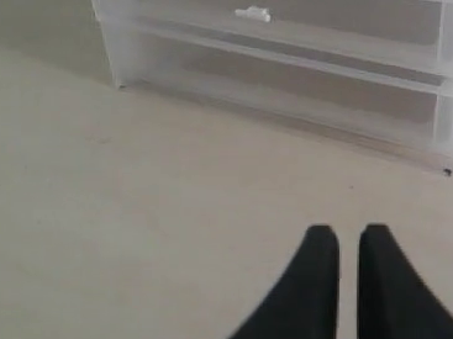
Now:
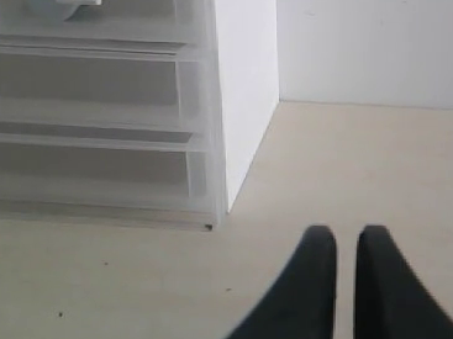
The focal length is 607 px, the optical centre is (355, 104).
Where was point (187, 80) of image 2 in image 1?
[449, 22]
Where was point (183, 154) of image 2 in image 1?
[434, 97]
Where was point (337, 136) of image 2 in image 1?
out of view
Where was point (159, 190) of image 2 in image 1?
[404, 127]
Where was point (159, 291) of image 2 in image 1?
[399, 227]
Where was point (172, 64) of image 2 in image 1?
[438, 5]
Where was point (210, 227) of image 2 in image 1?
[449, 172]
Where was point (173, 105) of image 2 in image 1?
[431, 46]
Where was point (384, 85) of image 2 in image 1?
out of view
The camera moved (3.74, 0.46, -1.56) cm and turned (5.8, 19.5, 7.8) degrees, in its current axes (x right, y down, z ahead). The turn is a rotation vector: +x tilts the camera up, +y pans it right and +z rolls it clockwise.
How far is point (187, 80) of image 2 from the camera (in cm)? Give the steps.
Match in image 1: (449, 22)
Lens distortion: small
With the camera's turn undone = (449, 22) rotated by (-5.8, -19.5, -7.8) degrees = (233, 86)
Shift in x = 233 - 187 = 46 px
Pixels from centre = 233 - 355 = -122 px
Depth = (focal length * move right - pixels from centre * move ahead) / shift = (607 * 3.74 - (-122) * (-1.56)) / 46 = (2270.18 - 190.32) / 46 = 2079.86 / 46 = 45.2 cm
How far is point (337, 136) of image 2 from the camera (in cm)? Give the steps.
Match in image 1: out of view, so can't triangulate
Depth ~ 65.3 cm
